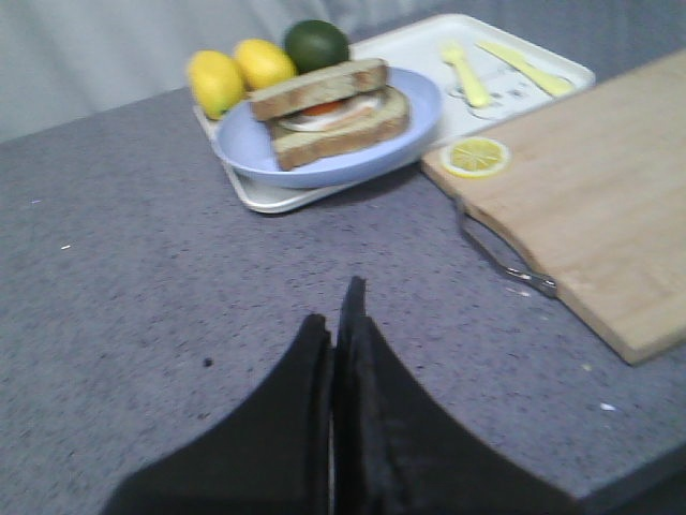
Toward the bread at <346, 79>, the egg slice at <308, 120> needs a camera-frame move of 3.6 centimetres right, 3.2 centimetres up and 2.0 centimetres back.
For the plate at <241, 144> to end up where the bread at <346, 79> is, the camera-frame move is 10.7 centimetres right, 4.7 centimetres up and 6.2 centimetres back.
